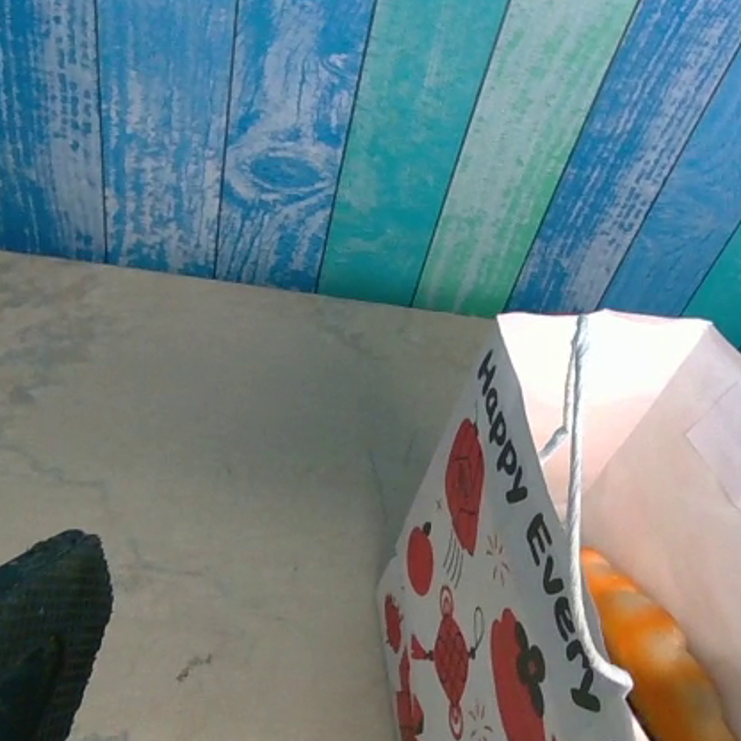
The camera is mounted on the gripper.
How far away is the bag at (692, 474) from the hand's fingertips in cm? Digits only.
28.3
